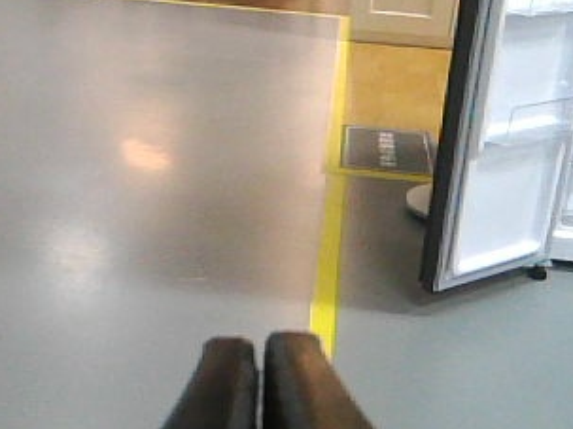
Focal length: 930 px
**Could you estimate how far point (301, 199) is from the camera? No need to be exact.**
approximately 2.6 m

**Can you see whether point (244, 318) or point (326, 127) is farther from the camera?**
point (326, 127)

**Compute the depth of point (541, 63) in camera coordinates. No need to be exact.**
approximately 1.9 m

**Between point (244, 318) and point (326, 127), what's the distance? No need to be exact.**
approximately 1.4 m

